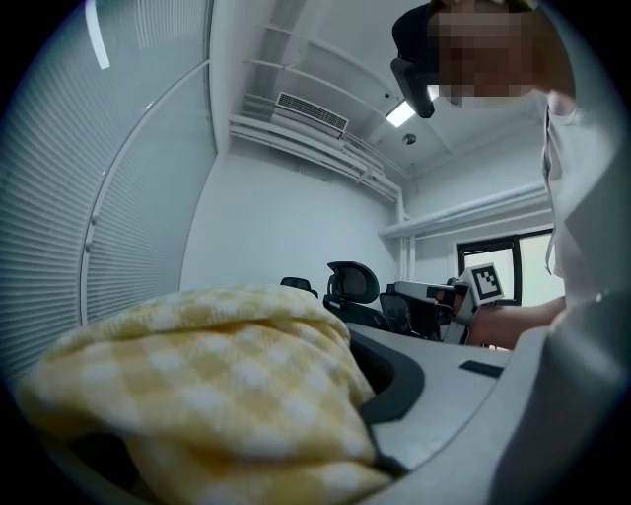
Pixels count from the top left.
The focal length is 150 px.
From where the picture was taken, pixel (427, 291) is about 21.5cm away.
A string stretched from pixel (209, 151) to pixel (362, 249) would measure 249.0cm.
A straight line from pixel (181, 230) to pixel (427, 291) would be 168.5cm long.
A string stretched from pixel (394, 247) to pixel (411, 246) would measure 51.4cm.
When pixel (209, 151) and pixel (411, 246) are compared by distance to the camera, the closer is pixel (209, 151).
Along the camera's viewing axis, pixel (394, 247) is 283.0cm out.
The picture puts pixel (362, 249) at a depth of 243.9cm.
The camera sees pixel (181, 230) at a depth of 107.9cm.
